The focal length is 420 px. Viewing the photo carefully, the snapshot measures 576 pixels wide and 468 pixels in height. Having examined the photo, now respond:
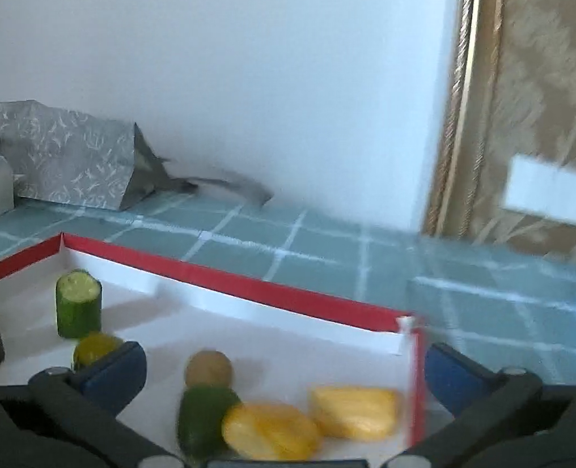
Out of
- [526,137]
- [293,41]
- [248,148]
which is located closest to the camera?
[526,137]

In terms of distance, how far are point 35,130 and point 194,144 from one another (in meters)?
0.344

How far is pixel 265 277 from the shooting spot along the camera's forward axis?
1.338 feet

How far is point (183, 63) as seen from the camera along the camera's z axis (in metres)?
0.757

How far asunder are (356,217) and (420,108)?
0.237 metres

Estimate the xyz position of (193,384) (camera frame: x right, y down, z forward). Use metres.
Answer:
(-0.054, 0.085, 0.226)

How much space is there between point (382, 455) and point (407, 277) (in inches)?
10.77

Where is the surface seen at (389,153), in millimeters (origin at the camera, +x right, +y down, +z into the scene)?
(185, -147, 748)

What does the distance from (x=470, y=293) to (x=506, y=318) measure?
0.197ft

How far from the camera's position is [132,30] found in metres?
0.751

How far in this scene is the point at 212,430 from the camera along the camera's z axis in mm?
187

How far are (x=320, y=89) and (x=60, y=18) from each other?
2.005 ft

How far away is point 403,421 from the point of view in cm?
22.0

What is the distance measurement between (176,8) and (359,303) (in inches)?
27.76

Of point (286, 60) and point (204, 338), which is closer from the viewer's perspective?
point (204, 338)

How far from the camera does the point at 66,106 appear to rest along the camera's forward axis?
817mm

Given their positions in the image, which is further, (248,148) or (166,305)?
(248,148)

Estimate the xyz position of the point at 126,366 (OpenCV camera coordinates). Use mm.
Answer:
(-45, 37, 108)

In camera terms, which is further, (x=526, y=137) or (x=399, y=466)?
(x=526, y=137)

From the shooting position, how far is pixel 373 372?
0.906 feet

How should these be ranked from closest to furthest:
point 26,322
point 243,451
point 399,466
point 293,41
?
point 399,466 → point 243,451 → point 26,322 → point 293,41

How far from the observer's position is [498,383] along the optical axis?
0.277ft

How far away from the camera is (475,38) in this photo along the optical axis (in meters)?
0.574
